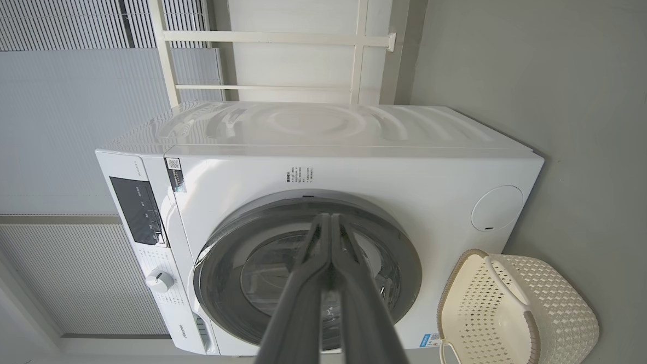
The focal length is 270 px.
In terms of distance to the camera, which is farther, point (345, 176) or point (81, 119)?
point (81, 119)

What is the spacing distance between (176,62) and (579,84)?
1205 millimetres

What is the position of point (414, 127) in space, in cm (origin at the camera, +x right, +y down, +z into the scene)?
(19.4, -11.6, 56.6)

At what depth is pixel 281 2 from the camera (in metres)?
0.999

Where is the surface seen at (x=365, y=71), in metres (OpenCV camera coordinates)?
(0.182, -0.472, 1.133)

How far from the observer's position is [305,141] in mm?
487

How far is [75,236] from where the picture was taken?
117.1 cm

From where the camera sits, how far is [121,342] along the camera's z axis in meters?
1.573

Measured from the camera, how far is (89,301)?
52.98 inches

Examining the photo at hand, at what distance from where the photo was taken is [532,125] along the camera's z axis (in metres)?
0.502

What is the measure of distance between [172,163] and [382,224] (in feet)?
1.157

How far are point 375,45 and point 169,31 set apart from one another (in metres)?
0.738

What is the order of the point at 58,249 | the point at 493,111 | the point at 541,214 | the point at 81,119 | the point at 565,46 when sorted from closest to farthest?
the point at 565,46 < the point at 541,214 < the point at 493,111 < the point at 81,119 < the point at 58,249

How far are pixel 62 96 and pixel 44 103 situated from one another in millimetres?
88

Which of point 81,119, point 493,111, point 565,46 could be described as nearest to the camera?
point 565,46

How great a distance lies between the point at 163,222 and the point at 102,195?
0.990 m

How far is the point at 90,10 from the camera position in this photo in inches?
34.66

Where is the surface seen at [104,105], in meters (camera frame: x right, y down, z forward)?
(-0.862, -0.300, 1.021)

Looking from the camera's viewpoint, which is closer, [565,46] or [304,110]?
[565,46]

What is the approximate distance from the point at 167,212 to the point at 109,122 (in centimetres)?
87.9

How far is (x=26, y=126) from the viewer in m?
1.020

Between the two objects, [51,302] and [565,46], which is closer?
[565,46]

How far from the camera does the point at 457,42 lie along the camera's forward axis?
0.754 meters
